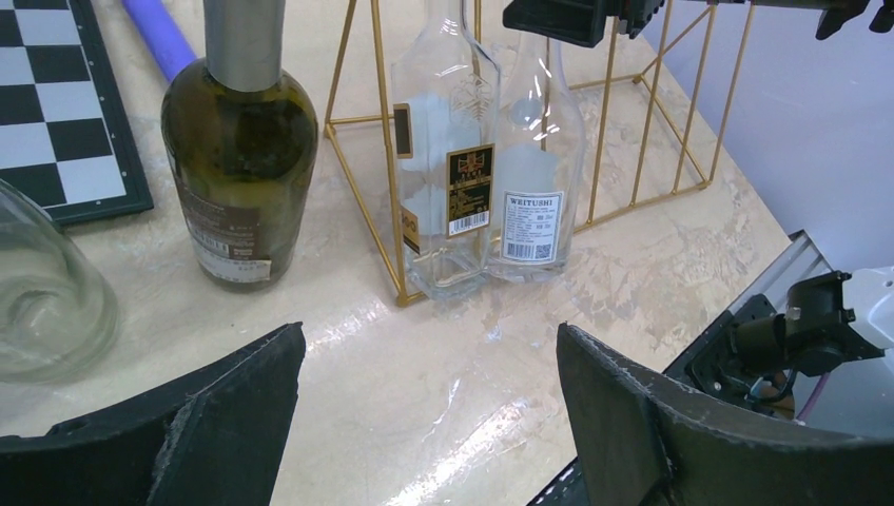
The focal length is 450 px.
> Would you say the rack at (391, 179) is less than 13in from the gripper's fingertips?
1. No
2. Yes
2
